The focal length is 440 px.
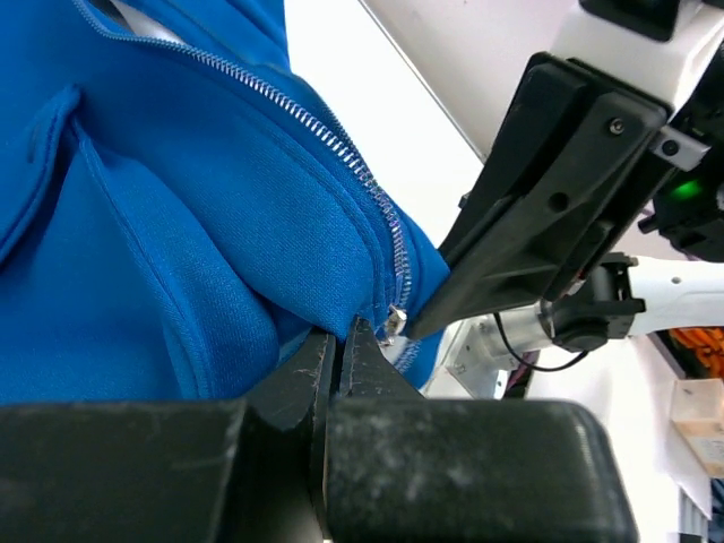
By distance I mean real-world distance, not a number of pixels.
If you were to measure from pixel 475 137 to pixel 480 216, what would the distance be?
567 millimetres

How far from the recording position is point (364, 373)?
95 mm

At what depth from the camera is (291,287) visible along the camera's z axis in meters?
0.133

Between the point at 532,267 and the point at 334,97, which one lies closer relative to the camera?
the point at 532,267

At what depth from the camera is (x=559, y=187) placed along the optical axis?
0.176 metres

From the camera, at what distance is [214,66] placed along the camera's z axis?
0.148 meters

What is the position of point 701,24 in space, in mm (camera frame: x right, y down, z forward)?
(120, -89, 158)

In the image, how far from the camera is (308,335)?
0.404ft

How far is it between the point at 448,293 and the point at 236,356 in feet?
0.308

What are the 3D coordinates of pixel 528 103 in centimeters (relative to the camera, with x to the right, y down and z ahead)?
(6.8, -7.0, 18.4)

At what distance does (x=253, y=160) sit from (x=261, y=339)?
0.059 meters

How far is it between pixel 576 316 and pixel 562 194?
0.271 metres

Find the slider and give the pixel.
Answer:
(393,322)

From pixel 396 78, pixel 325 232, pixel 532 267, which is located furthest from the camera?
pixel 396 78

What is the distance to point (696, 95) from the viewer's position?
211 mm

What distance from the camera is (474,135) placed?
0.715 meters

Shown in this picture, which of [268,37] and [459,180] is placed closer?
[268,37]

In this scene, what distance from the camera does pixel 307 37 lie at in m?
0.511
